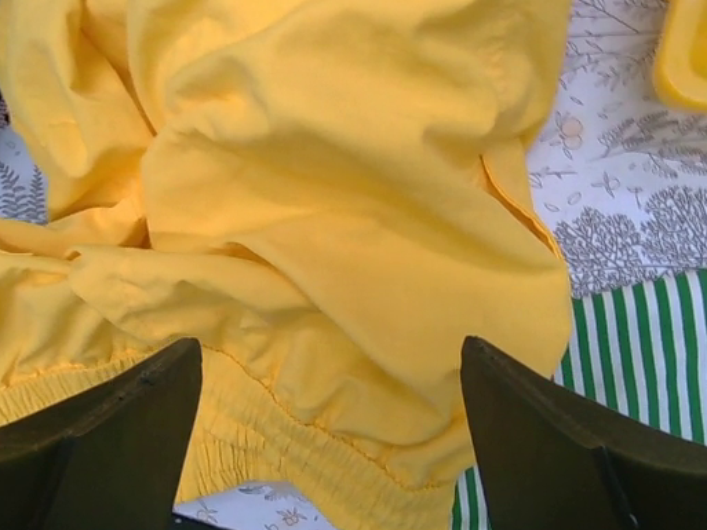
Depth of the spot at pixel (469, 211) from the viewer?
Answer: 22 cm
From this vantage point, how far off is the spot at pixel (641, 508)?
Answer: 6 cm
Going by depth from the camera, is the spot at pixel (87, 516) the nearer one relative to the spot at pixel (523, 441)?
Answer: yes
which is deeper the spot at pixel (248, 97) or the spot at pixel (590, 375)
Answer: the spot at pixel (590, 375)
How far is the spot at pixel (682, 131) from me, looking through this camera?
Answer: 28 cm
